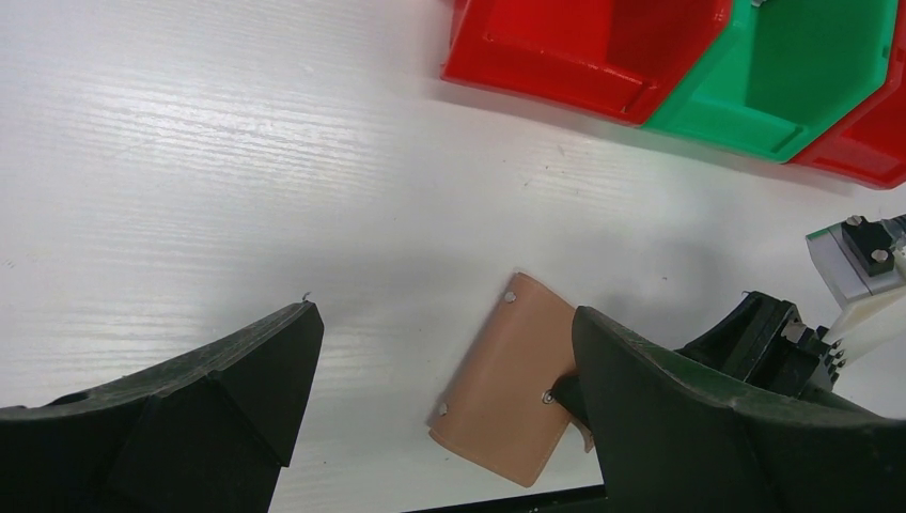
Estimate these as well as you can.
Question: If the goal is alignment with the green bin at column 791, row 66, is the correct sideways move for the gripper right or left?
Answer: right

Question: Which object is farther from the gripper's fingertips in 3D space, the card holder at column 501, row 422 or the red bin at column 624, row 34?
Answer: the red bin

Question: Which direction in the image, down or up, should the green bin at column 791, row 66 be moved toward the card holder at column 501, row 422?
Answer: down

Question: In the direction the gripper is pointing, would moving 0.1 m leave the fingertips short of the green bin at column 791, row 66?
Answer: yes

